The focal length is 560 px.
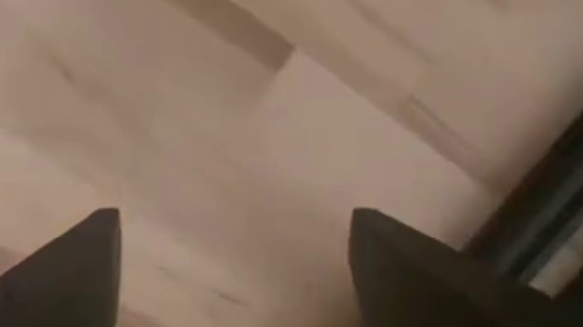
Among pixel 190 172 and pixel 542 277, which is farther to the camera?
pixel 542 277

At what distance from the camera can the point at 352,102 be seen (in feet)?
0.775

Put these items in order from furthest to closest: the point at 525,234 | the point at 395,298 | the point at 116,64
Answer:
the point at 525,234
the point at 116,64
the point at 395,298

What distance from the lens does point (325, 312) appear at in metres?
0.265

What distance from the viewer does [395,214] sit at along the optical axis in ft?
0.843

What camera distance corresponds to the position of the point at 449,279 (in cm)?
8.2

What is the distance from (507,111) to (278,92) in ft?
0.324

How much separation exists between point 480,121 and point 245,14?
0.110 metres

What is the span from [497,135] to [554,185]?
3.1 centimetres

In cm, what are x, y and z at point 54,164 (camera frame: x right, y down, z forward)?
(-9.6, 0.1, 21.4)

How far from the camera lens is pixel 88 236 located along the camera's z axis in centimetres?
8.5

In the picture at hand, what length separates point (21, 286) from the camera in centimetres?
6.6

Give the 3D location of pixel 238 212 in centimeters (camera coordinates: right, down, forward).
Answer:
(-2.3, 2.1, 23.9)

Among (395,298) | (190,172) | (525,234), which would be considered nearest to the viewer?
(395,298)

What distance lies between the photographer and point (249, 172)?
0.771 feet

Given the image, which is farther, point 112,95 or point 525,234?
point 525,234

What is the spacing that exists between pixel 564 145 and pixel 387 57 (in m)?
0.088

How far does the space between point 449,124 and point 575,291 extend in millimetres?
95

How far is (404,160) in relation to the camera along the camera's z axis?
25.0cm

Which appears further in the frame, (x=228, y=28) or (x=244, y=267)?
(x=244, y=267)

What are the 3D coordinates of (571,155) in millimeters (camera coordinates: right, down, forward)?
(115, -4, 258)

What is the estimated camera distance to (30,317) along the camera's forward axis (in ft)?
0.193

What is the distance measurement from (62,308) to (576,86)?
0.247 m
